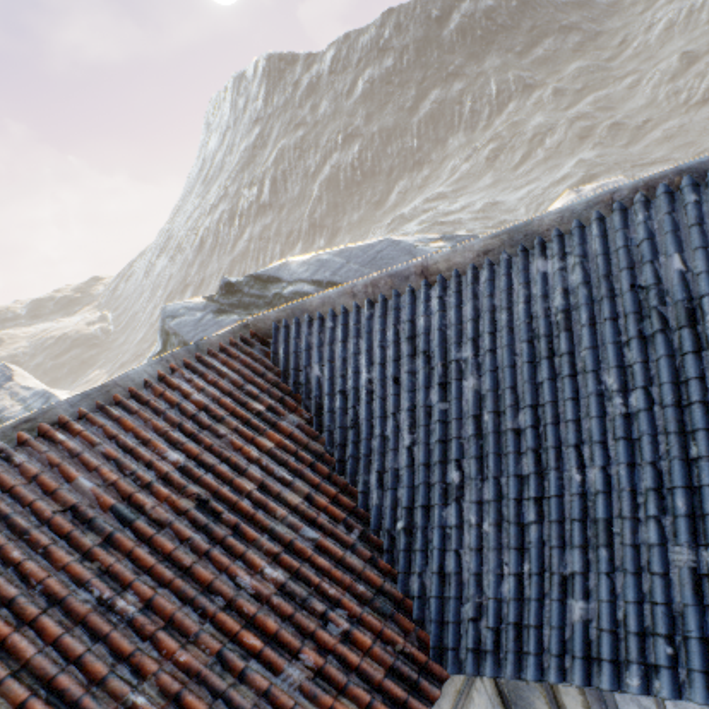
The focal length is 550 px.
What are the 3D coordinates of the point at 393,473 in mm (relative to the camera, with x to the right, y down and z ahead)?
(402, 1191, 5333)

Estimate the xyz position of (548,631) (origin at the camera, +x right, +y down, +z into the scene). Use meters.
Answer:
(1.49, 2.12, 3.89)

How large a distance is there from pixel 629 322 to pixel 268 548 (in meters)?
3.61

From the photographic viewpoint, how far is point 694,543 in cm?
345

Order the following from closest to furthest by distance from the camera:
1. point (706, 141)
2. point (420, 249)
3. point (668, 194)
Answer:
point (668, 194)
point (420, 249)
point (706, 141)

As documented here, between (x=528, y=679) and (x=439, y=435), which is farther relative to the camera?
(x=439, y=435)

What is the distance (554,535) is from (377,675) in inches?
69.3

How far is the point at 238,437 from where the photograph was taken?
19.3 feet

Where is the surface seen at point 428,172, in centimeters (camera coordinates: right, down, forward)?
(1122, -2593, 8068)

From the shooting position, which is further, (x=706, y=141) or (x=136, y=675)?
(x=706, y=141)

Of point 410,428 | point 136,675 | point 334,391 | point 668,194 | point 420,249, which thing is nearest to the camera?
point 136,675

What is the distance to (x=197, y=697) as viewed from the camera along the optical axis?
3693 mm

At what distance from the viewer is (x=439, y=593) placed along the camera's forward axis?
14.9 feet

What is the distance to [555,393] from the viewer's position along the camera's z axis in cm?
450

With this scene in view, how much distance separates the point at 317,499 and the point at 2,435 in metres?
2.75

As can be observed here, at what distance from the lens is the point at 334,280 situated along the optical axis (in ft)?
74.1

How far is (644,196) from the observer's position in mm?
4487

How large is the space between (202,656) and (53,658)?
0.93 m

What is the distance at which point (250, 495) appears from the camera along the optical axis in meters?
5.25

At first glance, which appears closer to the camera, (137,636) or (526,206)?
(137,636)

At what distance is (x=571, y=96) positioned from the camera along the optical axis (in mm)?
70510

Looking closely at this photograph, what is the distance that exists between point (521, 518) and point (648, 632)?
1231 mm

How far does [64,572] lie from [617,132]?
207ft
